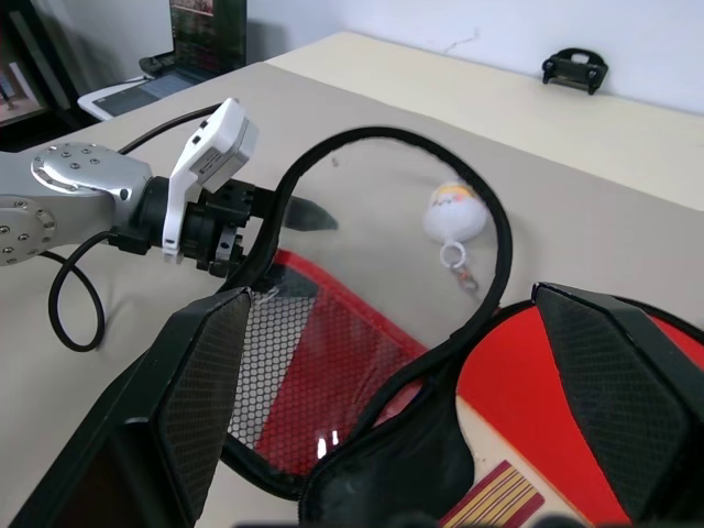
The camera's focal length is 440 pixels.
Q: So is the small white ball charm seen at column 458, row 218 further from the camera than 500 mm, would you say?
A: no
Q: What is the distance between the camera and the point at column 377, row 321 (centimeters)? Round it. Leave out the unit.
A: 31
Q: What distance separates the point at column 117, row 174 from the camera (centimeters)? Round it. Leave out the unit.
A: 27
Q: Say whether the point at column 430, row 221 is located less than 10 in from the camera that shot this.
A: no
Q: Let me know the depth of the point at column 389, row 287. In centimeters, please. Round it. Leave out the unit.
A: 34
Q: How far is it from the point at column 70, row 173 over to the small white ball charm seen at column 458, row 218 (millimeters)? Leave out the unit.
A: 270
